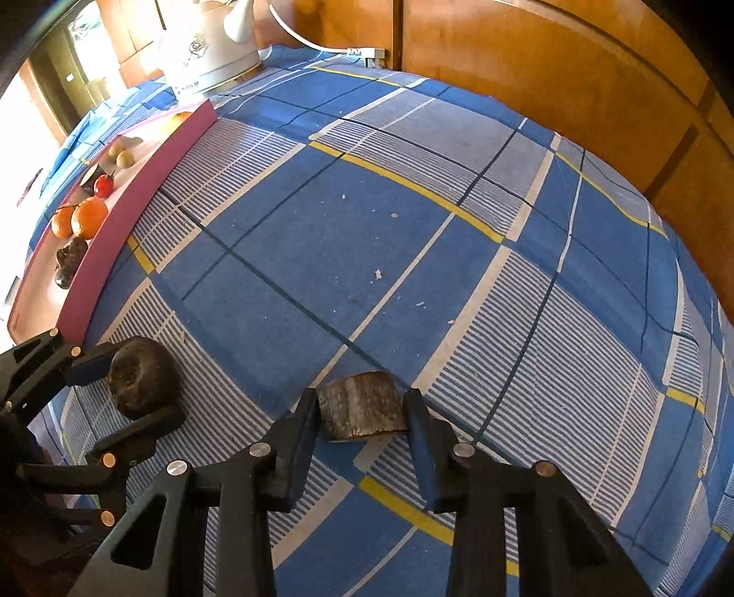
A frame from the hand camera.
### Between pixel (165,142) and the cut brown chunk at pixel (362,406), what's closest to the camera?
the cut brown chunk at pixel (362,406)

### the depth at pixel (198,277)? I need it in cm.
roughly 15.2 cm

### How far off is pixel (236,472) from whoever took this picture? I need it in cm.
roughly 6.6 cm

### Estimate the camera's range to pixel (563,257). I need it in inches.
roughly 6.0 in

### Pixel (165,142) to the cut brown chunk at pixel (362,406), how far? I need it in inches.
roughly 10.6 in

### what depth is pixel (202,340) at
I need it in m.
roughly 0.137 m

